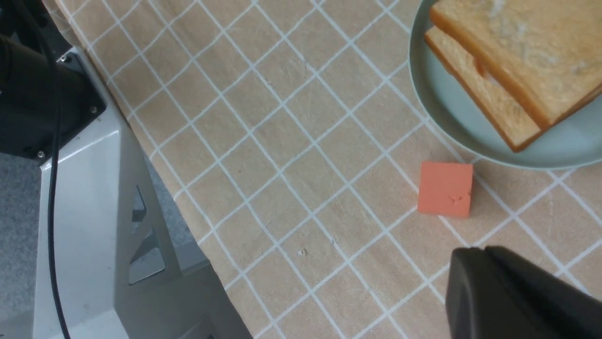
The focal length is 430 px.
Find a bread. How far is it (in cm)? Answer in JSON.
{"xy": [517, 128], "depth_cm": 30.7}
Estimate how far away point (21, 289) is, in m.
1.289
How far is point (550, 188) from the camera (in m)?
0.310
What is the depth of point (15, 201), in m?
1.347
